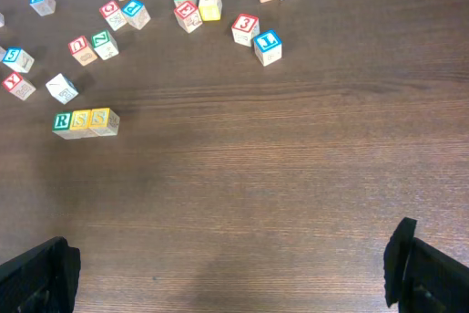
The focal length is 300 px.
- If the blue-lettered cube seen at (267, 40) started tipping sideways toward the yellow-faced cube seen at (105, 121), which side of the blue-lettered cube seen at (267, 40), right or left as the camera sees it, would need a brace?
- Left.
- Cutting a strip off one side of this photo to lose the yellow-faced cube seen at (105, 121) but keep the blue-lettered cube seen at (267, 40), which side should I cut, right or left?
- Left.
